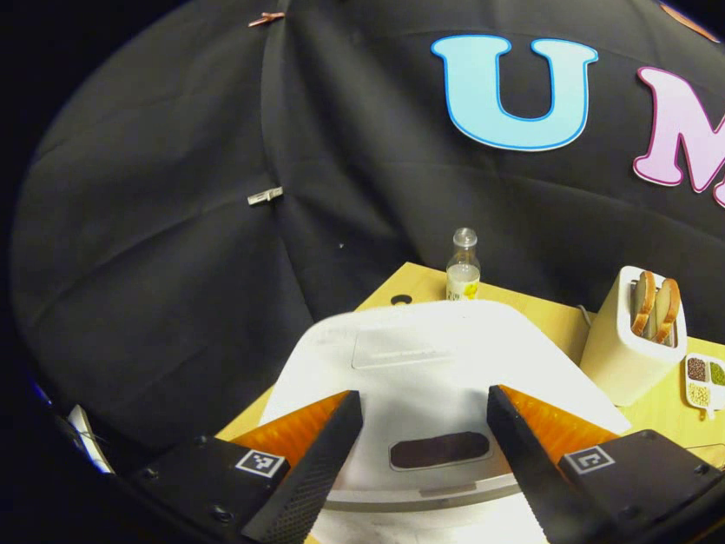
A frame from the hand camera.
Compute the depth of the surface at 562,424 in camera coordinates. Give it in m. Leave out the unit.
0.081
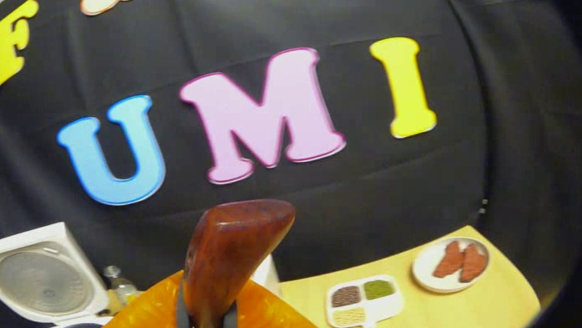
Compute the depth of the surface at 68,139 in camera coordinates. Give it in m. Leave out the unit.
0.536
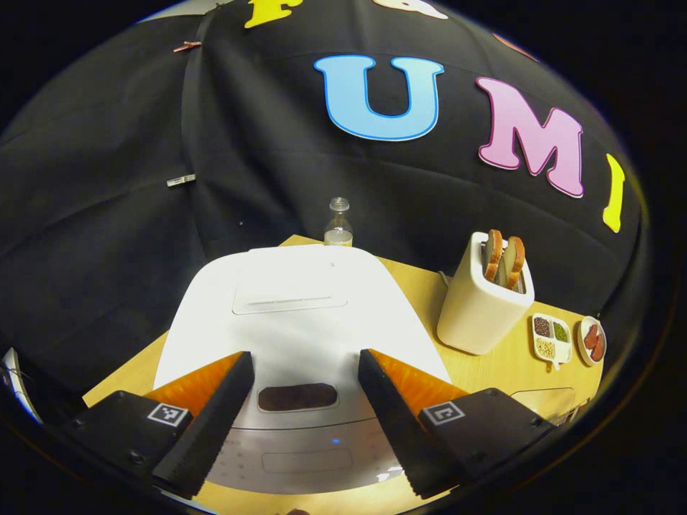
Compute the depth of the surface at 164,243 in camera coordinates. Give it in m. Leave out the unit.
0.608
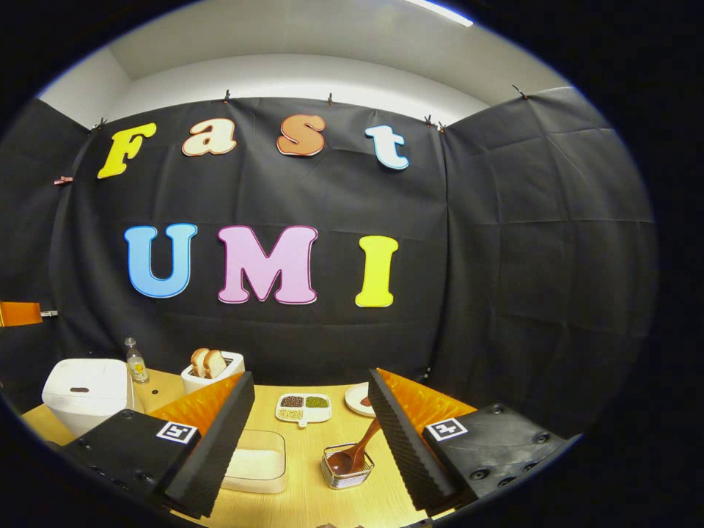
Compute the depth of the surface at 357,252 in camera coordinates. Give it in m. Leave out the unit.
0.896
